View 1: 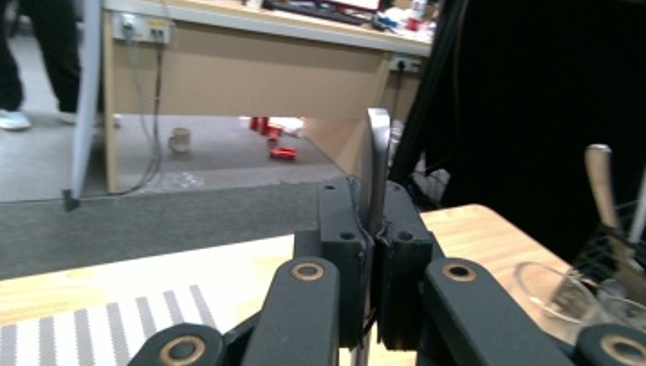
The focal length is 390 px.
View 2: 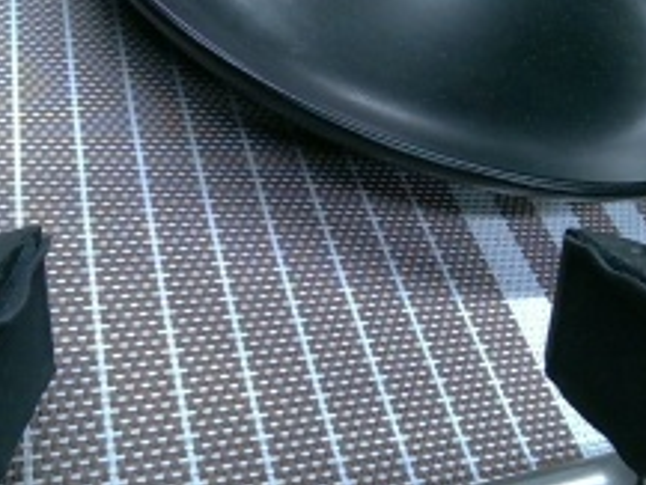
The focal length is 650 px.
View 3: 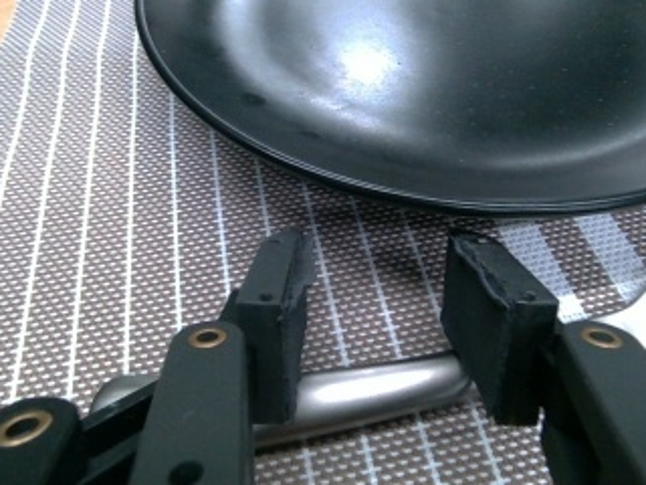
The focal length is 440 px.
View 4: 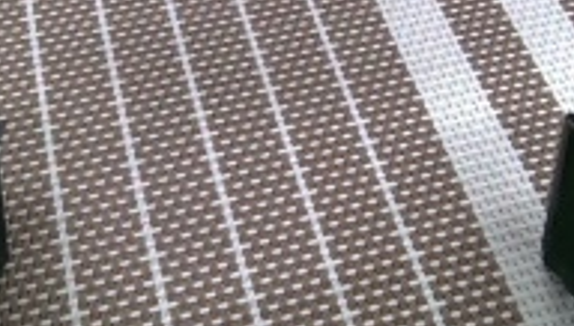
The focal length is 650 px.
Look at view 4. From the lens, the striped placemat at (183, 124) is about 0.11 m away.
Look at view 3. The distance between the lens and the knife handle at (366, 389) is 0.09 m.
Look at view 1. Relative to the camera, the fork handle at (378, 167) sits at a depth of 0.08 m.
